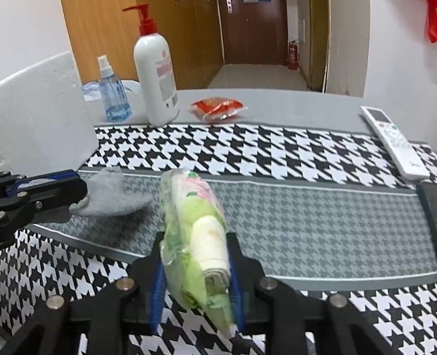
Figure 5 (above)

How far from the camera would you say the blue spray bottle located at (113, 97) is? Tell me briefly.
Approximately 379 mm.

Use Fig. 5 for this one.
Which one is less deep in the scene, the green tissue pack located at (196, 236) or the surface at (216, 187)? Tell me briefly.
That would be the green tissue pack located at (196, 236).

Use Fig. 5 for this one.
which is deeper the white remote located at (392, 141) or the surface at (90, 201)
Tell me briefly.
Farther: the white remote located at (392, 141)

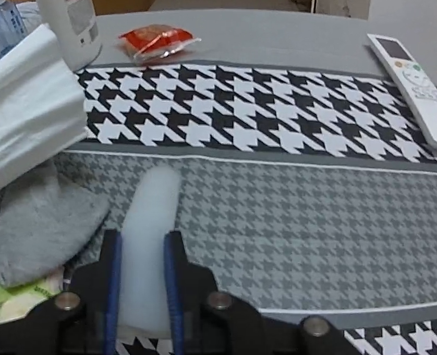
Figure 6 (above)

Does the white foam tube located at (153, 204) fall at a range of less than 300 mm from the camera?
yes

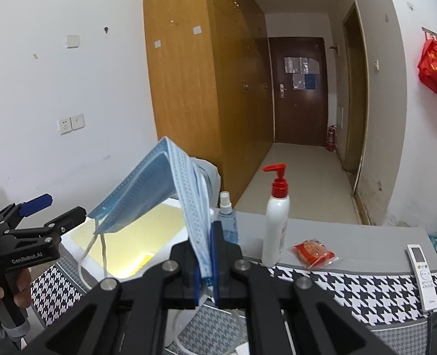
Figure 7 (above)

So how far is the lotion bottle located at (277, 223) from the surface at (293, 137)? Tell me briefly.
I get 3611 mm.

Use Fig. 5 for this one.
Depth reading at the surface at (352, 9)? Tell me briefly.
The depth is 962 mm.

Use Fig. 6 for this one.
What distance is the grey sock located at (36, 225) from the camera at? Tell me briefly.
It's about 157 mm away.

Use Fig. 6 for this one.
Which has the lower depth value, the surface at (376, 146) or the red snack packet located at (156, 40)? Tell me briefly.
Should be the surface at (376, 146).

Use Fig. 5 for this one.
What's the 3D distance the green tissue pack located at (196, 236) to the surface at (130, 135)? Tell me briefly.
Looks like 302 mm.

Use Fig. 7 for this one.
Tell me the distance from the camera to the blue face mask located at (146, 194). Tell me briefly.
That's 140 mm.

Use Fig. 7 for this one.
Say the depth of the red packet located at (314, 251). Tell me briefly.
I'd say 347 mm.

